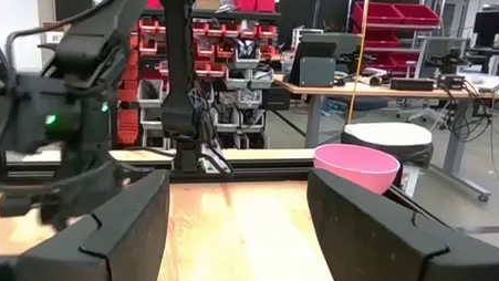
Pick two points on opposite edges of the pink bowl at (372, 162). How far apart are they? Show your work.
Physical span ≈ 14.7 cm
Edges: (318, 147), (394, 178)
Span in pixels = √((394 - 318)² + (178 - 147)²) = 82 px
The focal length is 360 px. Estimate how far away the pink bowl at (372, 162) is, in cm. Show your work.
Depth = focal length · physical span / span in pixels = 360 · 14.7 / 82 = 64.5 cm
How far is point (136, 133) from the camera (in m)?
2.557
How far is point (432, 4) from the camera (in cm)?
508.3
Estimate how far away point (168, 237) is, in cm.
52.3
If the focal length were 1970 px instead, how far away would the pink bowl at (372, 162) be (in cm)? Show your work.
Depth = focal length · physical span / span in pixels = 1970 · 14.7 / 82 = 353.2 cm
